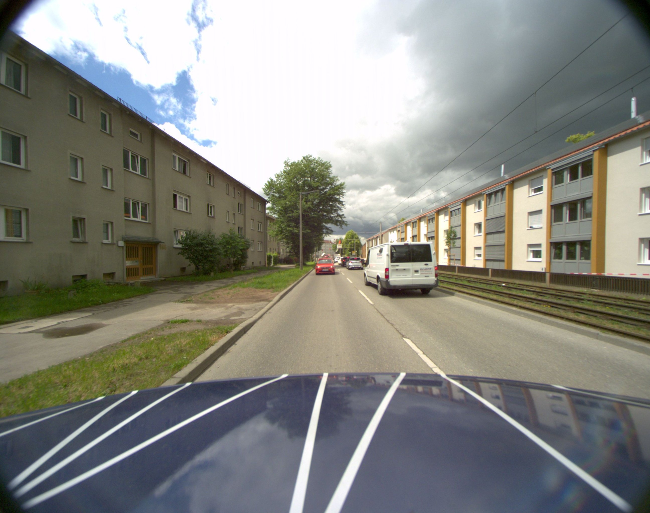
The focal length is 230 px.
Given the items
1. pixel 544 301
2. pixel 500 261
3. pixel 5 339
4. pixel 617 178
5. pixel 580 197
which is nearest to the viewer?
pixel 5 339

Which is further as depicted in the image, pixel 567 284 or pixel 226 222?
pixel 226 222

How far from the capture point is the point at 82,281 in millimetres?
10073

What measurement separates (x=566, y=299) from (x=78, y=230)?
812 inches

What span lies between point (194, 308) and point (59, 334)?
9.52 feet

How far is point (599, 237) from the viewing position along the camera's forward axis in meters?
13.7

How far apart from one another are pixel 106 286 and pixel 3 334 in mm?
6541

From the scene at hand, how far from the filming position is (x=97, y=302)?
761 cm

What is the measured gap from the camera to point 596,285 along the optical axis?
9376 mm

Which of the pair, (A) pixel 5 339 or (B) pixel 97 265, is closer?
(A) pixel 5 339

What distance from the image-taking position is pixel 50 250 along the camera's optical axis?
887 cm

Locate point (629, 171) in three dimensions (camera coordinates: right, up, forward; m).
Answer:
(16.64, 4.78, 12.54)

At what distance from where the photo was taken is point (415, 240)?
42347mm

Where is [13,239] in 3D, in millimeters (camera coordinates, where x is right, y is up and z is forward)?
(-11265, 704, 8210)

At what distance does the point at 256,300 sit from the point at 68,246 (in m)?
8.34

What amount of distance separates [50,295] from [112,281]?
3.02 metres

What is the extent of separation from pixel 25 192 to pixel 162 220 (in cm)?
604

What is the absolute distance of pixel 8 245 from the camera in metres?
7.88

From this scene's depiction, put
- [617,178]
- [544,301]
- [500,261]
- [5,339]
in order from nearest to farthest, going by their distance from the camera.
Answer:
1. [5,339]
2. [544,301]
3. [617,178]
4. [500,261]

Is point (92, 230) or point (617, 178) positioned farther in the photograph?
point (617, 178)

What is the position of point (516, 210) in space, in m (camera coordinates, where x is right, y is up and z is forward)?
(16.70, 4.25, 20.05)

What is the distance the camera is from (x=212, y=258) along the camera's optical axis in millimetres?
14840

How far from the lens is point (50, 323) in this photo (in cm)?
593
